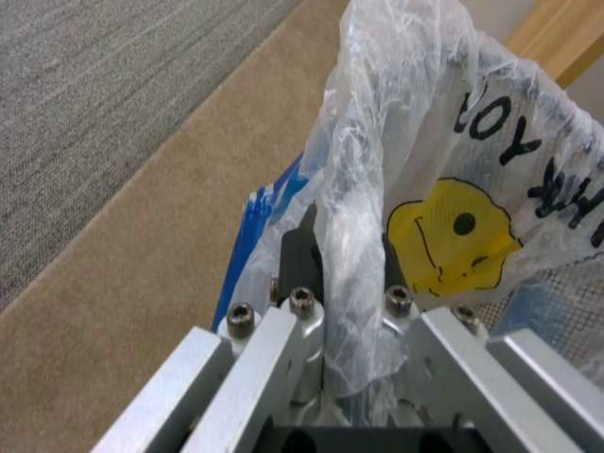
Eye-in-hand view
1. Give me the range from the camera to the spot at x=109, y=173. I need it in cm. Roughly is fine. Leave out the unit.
51
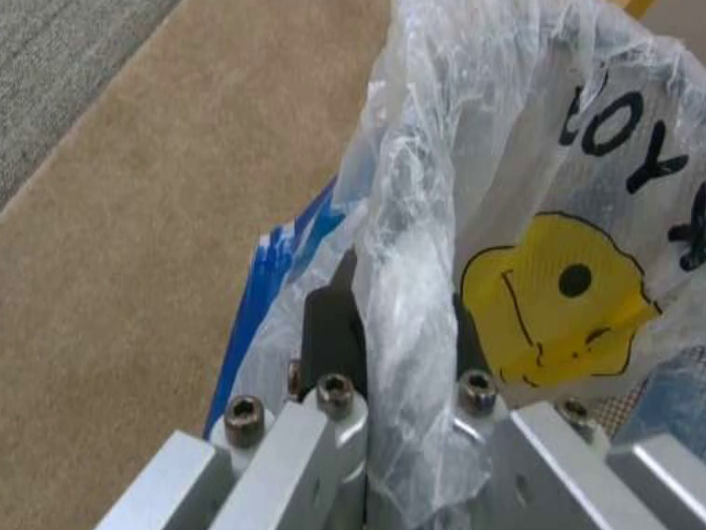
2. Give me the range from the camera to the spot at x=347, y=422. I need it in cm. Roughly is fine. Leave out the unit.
9
